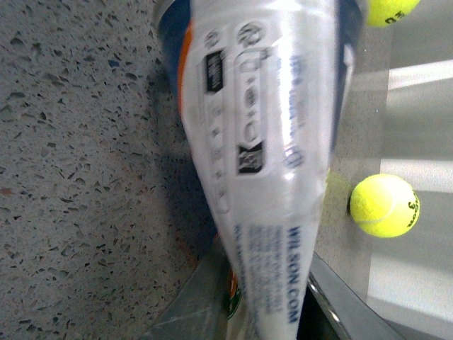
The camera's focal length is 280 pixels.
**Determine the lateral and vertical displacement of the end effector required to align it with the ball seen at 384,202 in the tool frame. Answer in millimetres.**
148 millimetres to the right; 94 millimetres down

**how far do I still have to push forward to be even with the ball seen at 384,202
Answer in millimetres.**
151 millimetres

